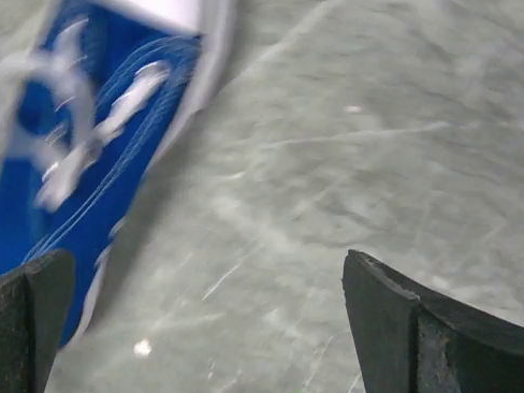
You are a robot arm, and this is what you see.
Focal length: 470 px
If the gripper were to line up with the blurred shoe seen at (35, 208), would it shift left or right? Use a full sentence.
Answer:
The blurred shoe seen at (35, 208) is positioned to the gripper's left.
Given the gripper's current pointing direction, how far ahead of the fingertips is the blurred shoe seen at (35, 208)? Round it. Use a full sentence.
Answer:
In the gripper's forward direction, the gap from the tips to the blurred shoe seen at (35, 208) measures 0.07 m.
